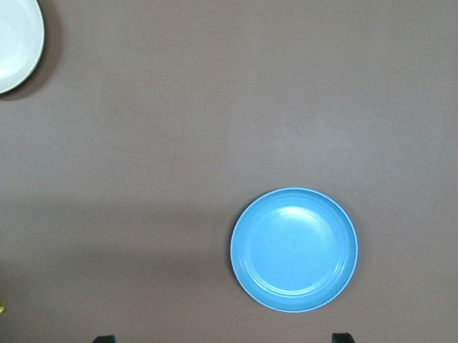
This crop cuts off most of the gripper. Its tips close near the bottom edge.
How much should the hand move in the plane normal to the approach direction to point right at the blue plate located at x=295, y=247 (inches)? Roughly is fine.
It's 3 inches right and 2 inches down in the gripper's frame.
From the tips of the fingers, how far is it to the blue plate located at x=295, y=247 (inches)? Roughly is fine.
About 17 inches straight-line.
